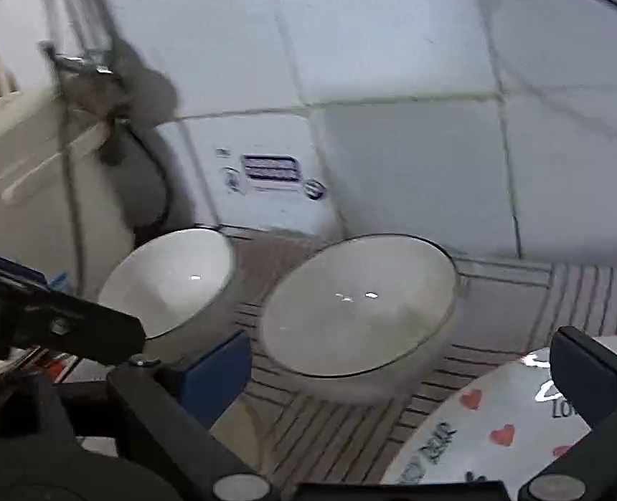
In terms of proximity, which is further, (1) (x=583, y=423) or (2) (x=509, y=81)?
(2) (x=509, y=81)

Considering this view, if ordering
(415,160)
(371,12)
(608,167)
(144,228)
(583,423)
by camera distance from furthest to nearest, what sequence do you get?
(144,228) → (415,160) → (371,12) → (608,167) → (583,423)

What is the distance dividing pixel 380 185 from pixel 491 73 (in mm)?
131

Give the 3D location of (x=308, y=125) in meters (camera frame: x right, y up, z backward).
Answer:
(-0.001, 0.096, -0.407)

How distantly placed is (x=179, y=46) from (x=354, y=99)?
171 mm

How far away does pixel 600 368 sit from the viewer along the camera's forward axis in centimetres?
9.8

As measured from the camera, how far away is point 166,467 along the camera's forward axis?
70 millimetres

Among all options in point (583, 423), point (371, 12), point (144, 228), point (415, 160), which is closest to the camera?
point (583, 423)

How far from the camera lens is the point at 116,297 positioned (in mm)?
403

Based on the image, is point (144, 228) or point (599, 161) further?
point (144, 228)

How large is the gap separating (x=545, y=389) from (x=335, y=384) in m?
0.101

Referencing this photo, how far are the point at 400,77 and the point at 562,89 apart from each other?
0.108m

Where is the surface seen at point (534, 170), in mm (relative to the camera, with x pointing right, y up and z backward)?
(146, 52, -324)

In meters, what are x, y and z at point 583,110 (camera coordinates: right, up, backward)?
(0.162, 0.084, -0.280)

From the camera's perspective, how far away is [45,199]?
41.9 cm

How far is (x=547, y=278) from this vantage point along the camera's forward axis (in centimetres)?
33.3

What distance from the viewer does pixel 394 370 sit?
0.822 feet

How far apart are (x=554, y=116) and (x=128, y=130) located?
0.413 m

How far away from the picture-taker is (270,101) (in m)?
0.412

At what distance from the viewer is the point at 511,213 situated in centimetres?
35.4

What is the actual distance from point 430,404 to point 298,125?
0.234 metres

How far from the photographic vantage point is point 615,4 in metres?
0.231

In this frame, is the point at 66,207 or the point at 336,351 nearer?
the point at 336,351
